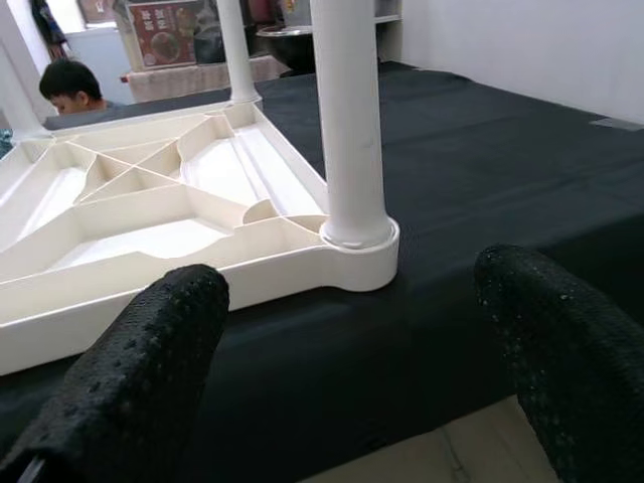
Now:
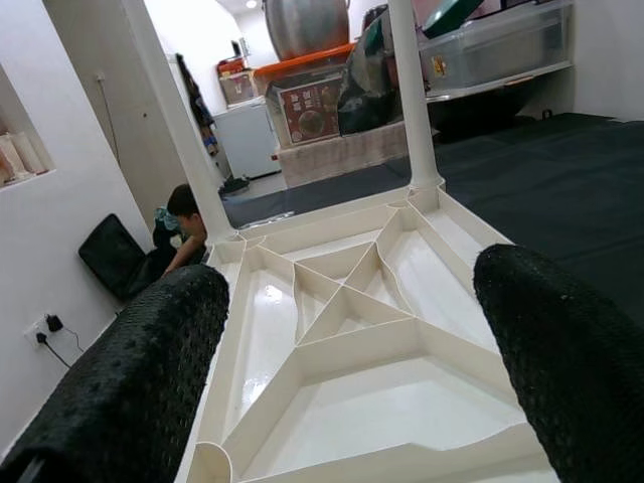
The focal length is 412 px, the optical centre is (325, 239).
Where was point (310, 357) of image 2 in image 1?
[86, 216]
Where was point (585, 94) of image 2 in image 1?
[408, 46]
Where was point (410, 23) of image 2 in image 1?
out of view
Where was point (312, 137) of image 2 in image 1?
[167, 62]
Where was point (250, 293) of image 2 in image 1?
[54, 184]
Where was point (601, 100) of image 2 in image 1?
[418, 52]
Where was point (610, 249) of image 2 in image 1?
hidden
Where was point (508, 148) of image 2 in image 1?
hidden
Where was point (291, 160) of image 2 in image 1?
[143, 85]
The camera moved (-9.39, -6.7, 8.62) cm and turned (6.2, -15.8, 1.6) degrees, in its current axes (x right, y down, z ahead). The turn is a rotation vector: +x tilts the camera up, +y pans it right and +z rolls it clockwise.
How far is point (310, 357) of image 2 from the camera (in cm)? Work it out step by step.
Match in image 1: (86, 216)
Lens distortion: small
With the camera's turn undone = (86, 216) rotated by (-6.2, 15.8, -1.6) degrees = (220, 265)
Parallax in y = 265 - 357 = -92 px
Pixels from centre = 265 - 239 = 26 px
Depth = (focal length * move down - pixels from centre * move ahead) / parallax = (412 * (-6.7) - 26 * 8.62) / (-92) = (-2760.4 - 224.12) / (-92) = -2984.52 / (-92) = 32.4 cm
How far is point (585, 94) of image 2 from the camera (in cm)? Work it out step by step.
Match in image 1: (408, 46)
Lens distortion: small
With the camera's turn undone = (408, 46) rotated by (-6.2, 15.8, -1.6) degrees = (524, 79)
Parallax in x = 524 - 585 = -61 px
Pixels from centre = 524 - 325 = 199 px
Depth = (focal length * move right - pixels from centre * move ahead) / parallax = (412 * (-9.39) - 199 * 8.62) / (-61) = (-3868.68 - 1715.38) / (-61) = -5584.06 / (-61) = 91.5 cm
